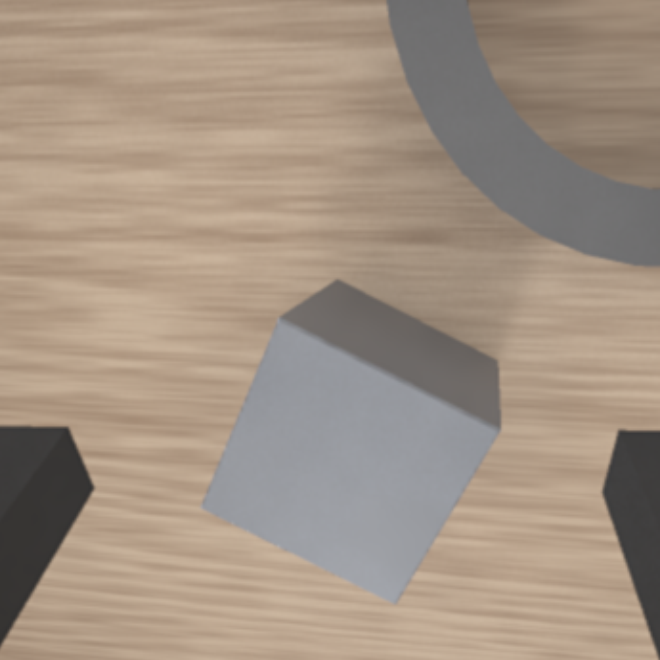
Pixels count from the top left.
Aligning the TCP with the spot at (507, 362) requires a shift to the right.
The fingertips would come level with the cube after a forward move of 15 mm.
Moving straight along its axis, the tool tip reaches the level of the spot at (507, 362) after 52 mm.
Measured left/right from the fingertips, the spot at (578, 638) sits 55 mm to the right.
